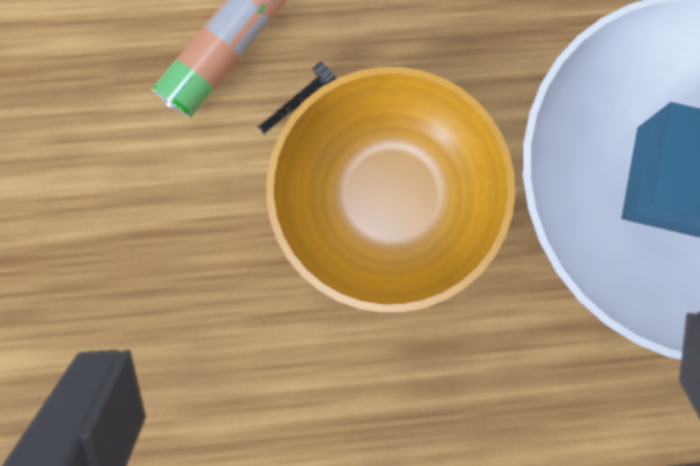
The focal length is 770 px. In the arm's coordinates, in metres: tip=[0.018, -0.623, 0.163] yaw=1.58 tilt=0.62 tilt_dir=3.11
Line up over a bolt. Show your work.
Bolt: at (299, 96)
Where the gripper would land, going straight down: (399, 331)
Offset right in the picture ≈ -0.039 m
Offset up in the picture ≈ 0.106 m
Picture right, in the arm's axes = (cos(yaw), sin(yaw)) = (cos(1.58), sin(1.58)) = (-0.009, 1.000)
Picture up, in the arm's axes = (-sin(yaw), cos(yaw)) = (-1.000, -0.009)
Move = offset right · picture right + offset up · picture up = -0.039 · (-0.009, 1.000) + 0.106 · (-1.000, -0.009) = (-0.106, -0.040) m
New position = tip + move = (0.018, -0.623) + (-0.106, -0.040) = (-0.088, -0.663) m
Length of the move = √((-0.106)² + (-0.040)²) = 0.113 m
Lined up already (within 0.02 m)? 0.113 ≥ 0.02, so no
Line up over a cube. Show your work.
Cube: at (699, 173)
Where the gripper would land, going straight down: (399, 331)
Offset right in the picture ≈ 0.122 m
Offset up in the picture ≈ 0.055 m
Picture right, in the arm's axes = (cos(yaw), sin(yaw)) = (cos(1.58), sin(1.58)) = (-0.009, 1.000)
Picture up, in the arm's axes = (-sin(yaw), cos(yaw)) = (-1.000, -0.009)
Move = offset right · picture right + offset up · picture up = 0.122 · (-0.009, 1.000) + 0.055 · (-1.000, -0.009) = (-0.056, 0.122) m
New position = tip + move = (0.018, -0.623) + (-0.056, 0.122) = (-0.038, -0.501) m
Length of the move = √((-0.056)² + 0.122²) = 0.134 m
Lined up already (within 0.02 m)? 0.134 ≥ 0.02, so no
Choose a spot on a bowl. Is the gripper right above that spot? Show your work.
Bowl: at (390, 190)
Where the gripper would land, going straight down: (399, 331)
Offset right in the picture ≈ 0.000 m
Offset up in the picture ≈ 0.062 m
Picture right, in the arm's axes = (cos(yaw), sin(yaw)) = (cos(1.58), sin(1.58)) = (-0.009, 1.000)
Picture up, in the arm's axes = (-sin(yaw), cos(yaw)) = (-1.000, -0.009)
Move = offset right · picture right + offset up · picture up = 0.000 · (-0.009, 1.000) + 0.062 · (-1.000, -0.009) = (-0.062, -0.001) m
New position = tip + move = (0.018, -0.623) + (-0.062, -0.001) = (-0.044, -0.624) m
Length of the move = √((-0.062)² + (-0.001)²) = 0.062 m
Lined up (within 0.02 m)? 0.062 ≥ 0.02, so no
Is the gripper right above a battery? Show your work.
Battery: at (220, 44)
Where the gripper would land, going straight down: (399, 331)
Offset right in the picture ≈ -0.071 m
Offset up in the picture ≈ 0.129 m
Picture right, in the arm's axes = (cos(yaw), sin(yaw)) = (cos(1.58), sin(1.58)) = (-0.009, 1.000)
Picture up, in the arm's axes = (-sin(yaw), cos(yaw)) = (-1.000, -0.009)
Move = offset right · picture right + offset up · picture up = -0.071 · (-0.009, 1.000) + 0.129 · (-1.000, -0.009) = (-0.128, -0.072) m
New position = tip + move = (0.018, -0.623) + (-0.128, -0.072) = (-0.110, -0.695) m
Length of the move = √((-0.128)² + (-0.072)²) = 0.147 m
Lined up (within 0.02 m)? 0.147 ≥ 0.02, so no
